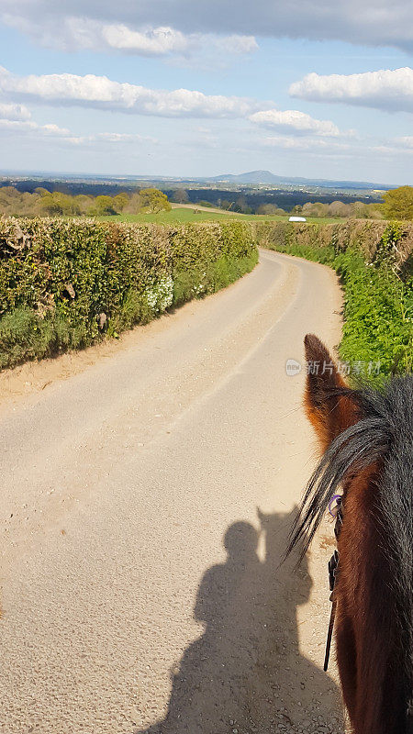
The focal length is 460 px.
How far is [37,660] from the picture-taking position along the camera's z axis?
3.21 meters

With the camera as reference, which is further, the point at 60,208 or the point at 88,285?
the point at 60,208

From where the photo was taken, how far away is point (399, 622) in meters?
1.02

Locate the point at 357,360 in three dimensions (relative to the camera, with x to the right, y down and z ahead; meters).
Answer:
(2.79, -0.13, 8.45)

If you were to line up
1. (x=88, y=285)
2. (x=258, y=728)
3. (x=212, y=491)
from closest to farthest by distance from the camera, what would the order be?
(x=258, y=728), (x=212, y=491), (x=88, y=285)

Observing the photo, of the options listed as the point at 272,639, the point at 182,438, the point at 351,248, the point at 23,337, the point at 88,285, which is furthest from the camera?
the point at 351,248

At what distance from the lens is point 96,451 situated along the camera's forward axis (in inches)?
244

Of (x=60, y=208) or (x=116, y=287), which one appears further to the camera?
(x=60, y=208)

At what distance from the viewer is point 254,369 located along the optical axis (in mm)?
9930

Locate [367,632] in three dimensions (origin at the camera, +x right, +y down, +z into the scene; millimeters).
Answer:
(382, 630, 1083)

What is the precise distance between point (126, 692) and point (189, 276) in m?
13.5

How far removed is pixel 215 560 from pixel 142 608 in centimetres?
85

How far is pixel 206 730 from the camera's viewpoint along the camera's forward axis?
2785mm

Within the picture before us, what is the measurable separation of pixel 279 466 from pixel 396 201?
4801 centimetres

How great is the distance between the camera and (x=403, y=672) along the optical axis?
0.96 metres

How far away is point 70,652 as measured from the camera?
3.28 m

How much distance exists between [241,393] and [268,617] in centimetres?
510

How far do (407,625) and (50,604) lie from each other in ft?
11.5

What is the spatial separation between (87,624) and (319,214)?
76109 mm

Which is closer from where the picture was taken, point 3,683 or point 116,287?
point 3,683

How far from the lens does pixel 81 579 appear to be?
401cm

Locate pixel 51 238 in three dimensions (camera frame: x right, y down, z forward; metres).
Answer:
(-2.89, -2.41, 8.52)

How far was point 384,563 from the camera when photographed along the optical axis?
1.16m
